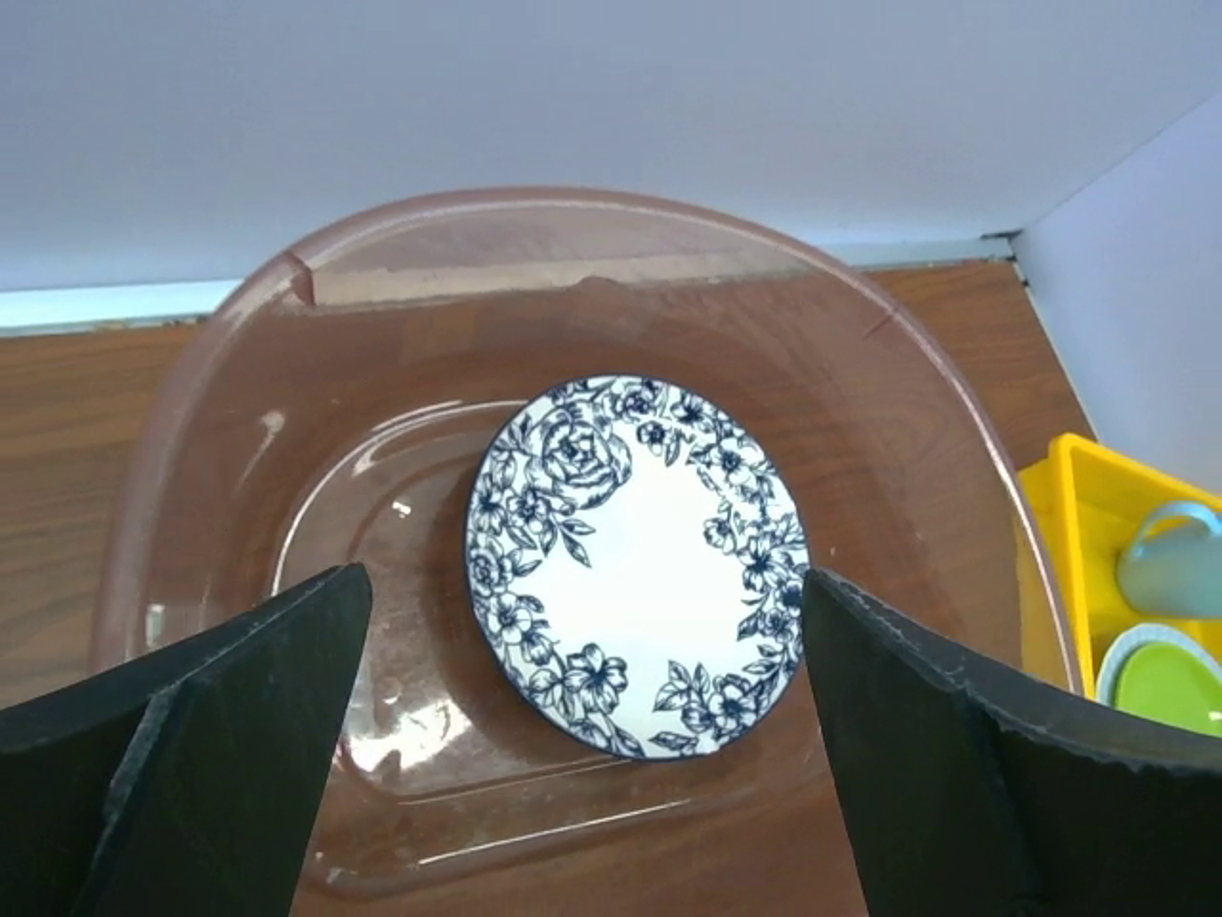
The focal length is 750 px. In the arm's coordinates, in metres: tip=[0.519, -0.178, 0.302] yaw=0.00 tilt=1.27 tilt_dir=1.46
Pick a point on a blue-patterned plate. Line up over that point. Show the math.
Blue-patterned plate: at (638, 558)
Spot straight below the gripper: (413, 710)
Offset right in the picture ≈ 0.111 m
Offset up in the picture ≈ 0.084 m
Picture right, in the arm's axes = (cos(yaw), sin(yaw)) = (cos(0.00), sin(0.00)) = (1.000, 0.000)
Picture up, in the arm's axes = (-sin(yaw), cos(yaw)) = (0.000, 1.000)
Move = offset right · picture right + offset up · picture up = 0.111 · (1.000, 0.000) + 0.084 · (0.000, 1.000) = (0.111, 0.084) m
New position = tip + move = (0.519, -0.178) + (0.111, 0.084) = (0.630, -0.094) m
Distance to move = √(0.111² + 0.084²) = 0.139 m
Lined up already (within 0.02 m)? 0.139 ≥ 0.02, so no
